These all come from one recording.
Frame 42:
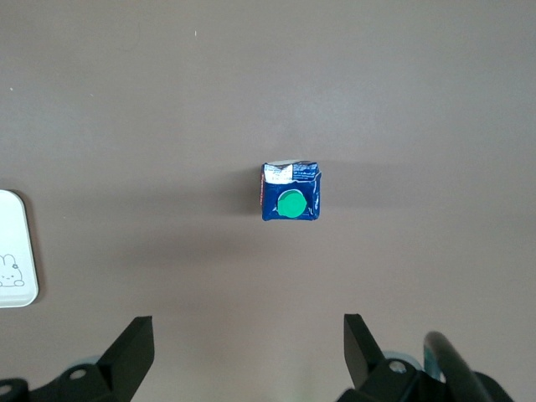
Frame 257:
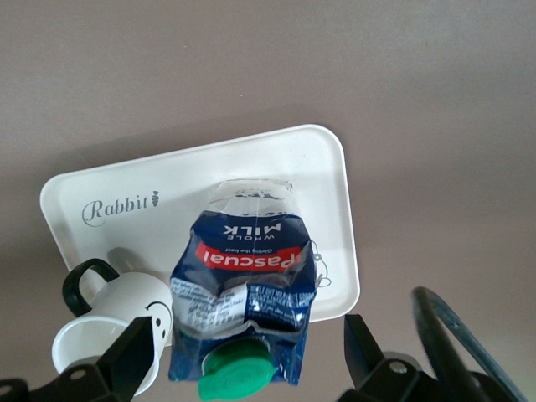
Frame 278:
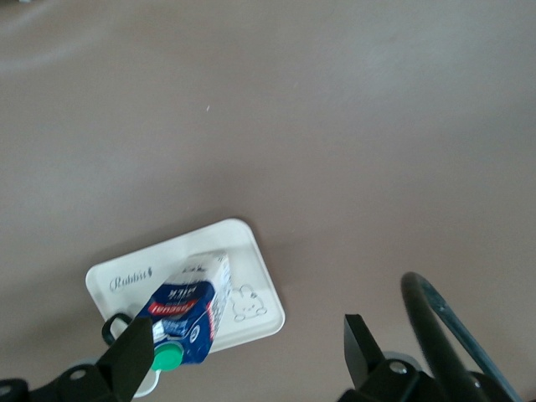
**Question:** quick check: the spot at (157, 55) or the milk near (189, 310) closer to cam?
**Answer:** milk near (189, 310)

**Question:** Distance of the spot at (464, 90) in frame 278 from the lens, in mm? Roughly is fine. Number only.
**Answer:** 466

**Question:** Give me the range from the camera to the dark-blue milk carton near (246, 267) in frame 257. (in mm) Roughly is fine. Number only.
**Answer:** 161

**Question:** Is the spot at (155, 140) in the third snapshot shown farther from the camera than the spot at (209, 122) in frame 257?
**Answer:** yes

